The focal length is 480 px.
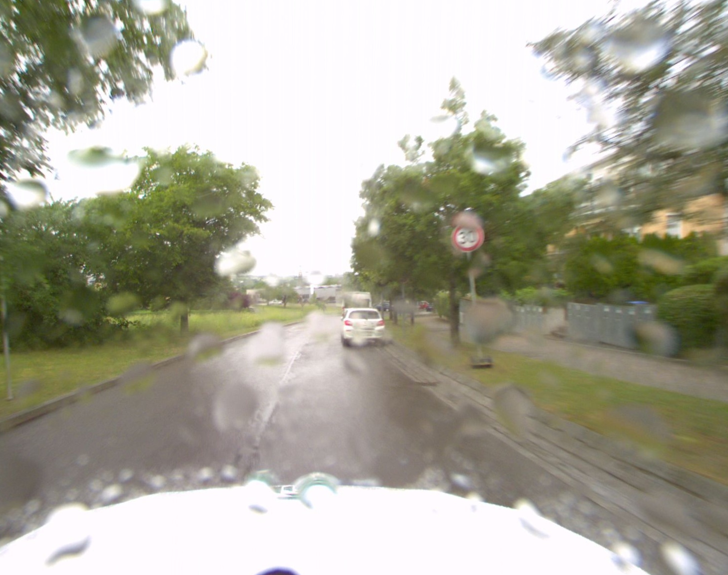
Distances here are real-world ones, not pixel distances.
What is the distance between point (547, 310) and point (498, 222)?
914 cm

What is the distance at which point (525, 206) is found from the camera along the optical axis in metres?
11.1

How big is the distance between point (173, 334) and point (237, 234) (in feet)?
19.7

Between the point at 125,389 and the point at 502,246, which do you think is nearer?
the point at 125,389

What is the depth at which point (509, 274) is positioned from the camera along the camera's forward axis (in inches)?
466

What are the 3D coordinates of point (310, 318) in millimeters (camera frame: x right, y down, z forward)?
(-5858, 3157, 49274)

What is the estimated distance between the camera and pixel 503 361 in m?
10.9

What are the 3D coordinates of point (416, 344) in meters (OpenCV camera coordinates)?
(1.54, 1.82, 15.86)

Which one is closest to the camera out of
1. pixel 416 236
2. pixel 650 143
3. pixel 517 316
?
pixel 650 143

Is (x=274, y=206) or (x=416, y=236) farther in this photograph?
(x=274, y=206)

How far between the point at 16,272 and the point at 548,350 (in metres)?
13.8

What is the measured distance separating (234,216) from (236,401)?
487 inches

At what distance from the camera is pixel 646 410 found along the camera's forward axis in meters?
5.86

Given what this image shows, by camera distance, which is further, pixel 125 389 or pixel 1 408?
pixel 125 389

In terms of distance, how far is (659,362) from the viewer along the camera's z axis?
39.1ft

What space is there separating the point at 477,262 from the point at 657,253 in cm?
1130

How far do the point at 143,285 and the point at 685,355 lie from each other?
16586 mm

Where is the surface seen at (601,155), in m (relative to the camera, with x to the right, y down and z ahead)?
(2.56, -1.44, 5.94)

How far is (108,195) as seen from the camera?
1498 centimetres

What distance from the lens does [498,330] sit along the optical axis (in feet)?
82.3

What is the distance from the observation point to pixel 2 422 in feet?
18.1

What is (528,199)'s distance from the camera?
12.4m

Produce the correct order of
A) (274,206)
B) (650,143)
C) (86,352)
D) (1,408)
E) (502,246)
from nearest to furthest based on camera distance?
(650,143) < (1,408) < (502,246) < (86,352) < (274,206)
